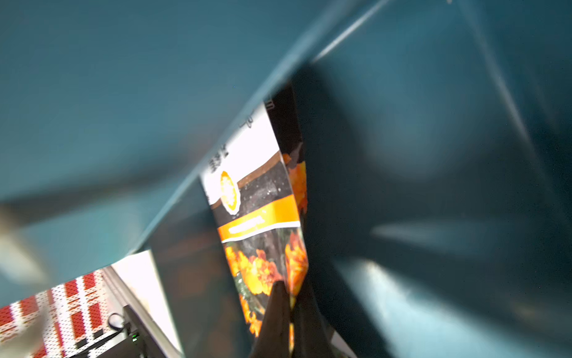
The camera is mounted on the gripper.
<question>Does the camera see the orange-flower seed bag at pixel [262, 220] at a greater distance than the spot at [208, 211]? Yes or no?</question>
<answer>no</answer>
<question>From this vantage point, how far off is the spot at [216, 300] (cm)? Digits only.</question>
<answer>14</answer>
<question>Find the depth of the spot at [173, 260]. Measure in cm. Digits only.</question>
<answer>13</answer>
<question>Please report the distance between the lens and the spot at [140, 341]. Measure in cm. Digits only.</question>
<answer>37</answer>
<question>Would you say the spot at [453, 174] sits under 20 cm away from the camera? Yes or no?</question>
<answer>yes</answer>
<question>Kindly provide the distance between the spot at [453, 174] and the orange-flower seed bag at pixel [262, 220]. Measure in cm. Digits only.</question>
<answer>8</answer>
